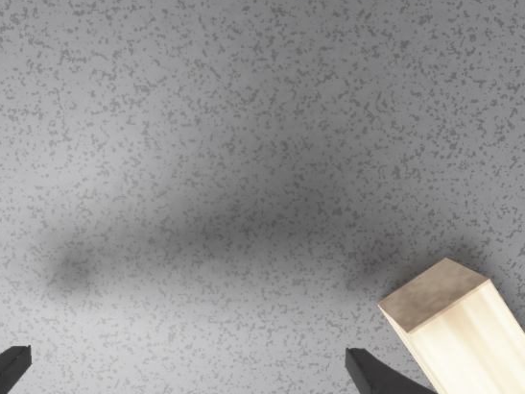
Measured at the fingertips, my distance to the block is 3.7 inches.
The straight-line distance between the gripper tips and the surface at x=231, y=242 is 1.9 inches.
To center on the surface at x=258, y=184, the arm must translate right.
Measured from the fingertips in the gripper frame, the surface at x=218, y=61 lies 0.4 inches to the right, 3.9 inches up and 1.3 inches forward.
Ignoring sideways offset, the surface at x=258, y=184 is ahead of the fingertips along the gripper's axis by 1.3 inches.
